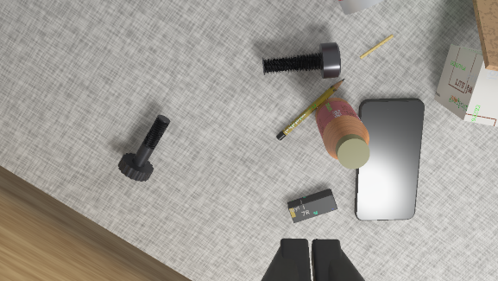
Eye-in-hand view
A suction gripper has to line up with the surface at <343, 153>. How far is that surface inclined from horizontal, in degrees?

Around 0°

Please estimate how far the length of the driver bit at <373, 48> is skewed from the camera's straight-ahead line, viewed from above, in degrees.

Around 49°

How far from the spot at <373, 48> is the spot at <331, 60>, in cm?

Around 6.2 cm

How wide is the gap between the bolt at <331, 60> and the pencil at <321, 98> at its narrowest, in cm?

Around 1.3 cm

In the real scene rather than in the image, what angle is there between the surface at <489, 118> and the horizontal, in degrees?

Around 0°

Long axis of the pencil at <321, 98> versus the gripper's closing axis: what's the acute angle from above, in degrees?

Around 44°

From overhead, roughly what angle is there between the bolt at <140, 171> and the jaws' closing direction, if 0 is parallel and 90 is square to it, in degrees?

Around 58°

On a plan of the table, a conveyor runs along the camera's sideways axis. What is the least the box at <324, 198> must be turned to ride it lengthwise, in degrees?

Around 20°

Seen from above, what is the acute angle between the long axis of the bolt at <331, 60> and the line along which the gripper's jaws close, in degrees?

Around 6°

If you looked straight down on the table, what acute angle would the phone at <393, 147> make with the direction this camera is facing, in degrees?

Around 7°

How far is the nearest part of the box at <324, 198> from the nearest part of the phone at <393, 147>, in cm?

Around 2.3 cm

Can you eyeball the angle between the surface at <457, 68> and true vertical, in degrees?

Around 0°

